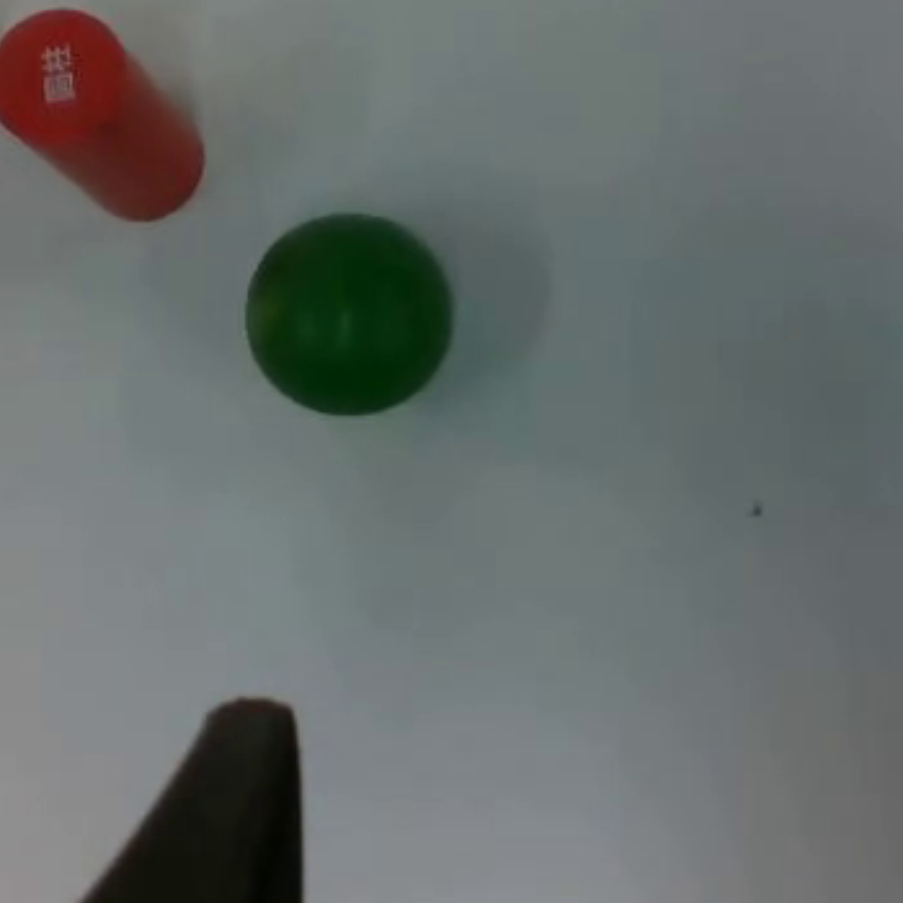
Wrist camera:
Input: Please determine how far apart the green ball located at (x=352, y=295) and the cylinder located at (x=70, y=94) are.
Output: 69 millimetres
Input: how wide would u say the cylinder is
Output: 27 millimetres
